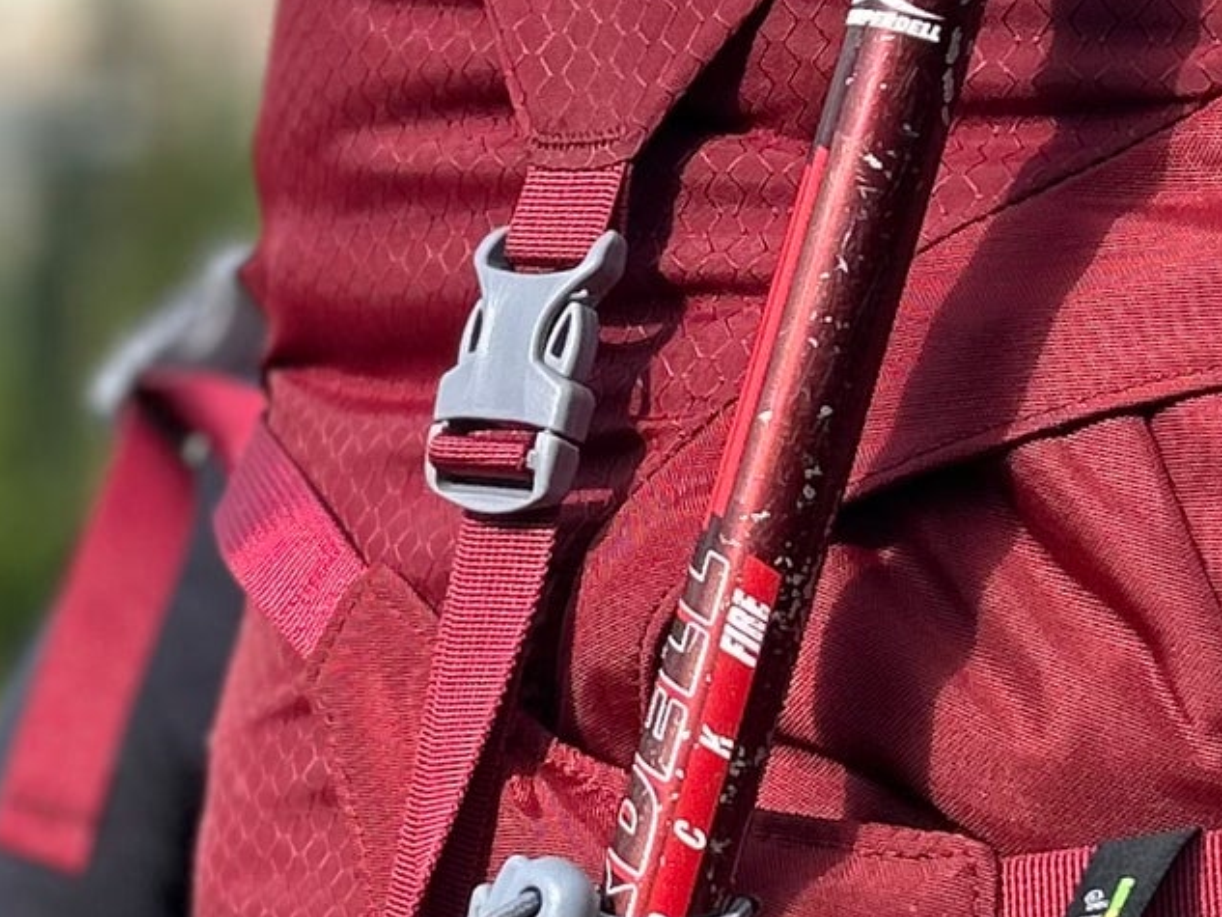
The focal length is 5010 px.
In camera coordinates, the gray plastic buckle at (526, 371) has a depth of 775 millimeters.
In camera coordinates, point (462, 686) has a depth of 782 millimeters.
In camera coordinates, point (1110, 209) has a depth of 758 millimeters.
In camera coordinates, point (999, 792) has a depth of 756 millimeters.
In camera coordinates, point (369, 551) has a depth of 823 millimeters.
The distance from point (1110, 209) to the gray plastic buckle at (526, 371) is 92 millimeters.
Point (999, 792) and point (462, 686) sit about 86 millimeters from each other.
